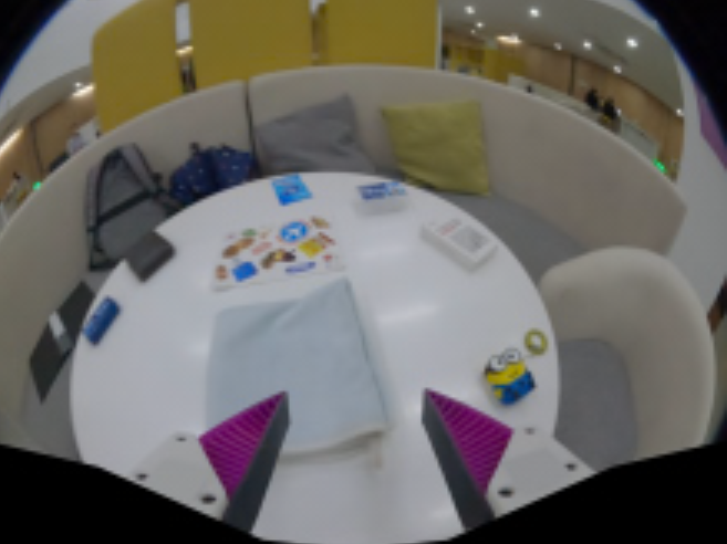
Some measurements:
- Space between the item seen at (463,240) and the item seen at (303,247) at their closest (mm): 142
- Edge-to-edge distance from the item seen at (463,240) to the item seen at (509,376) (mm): 158
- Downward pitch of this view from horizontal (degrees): 45
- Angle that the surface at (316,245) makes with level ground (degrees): 0
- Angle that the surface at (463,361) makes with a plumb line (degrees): 90
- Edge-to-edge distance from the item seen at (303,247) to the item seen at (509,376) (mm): 255
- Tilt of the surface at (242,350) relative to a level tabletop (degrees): 3
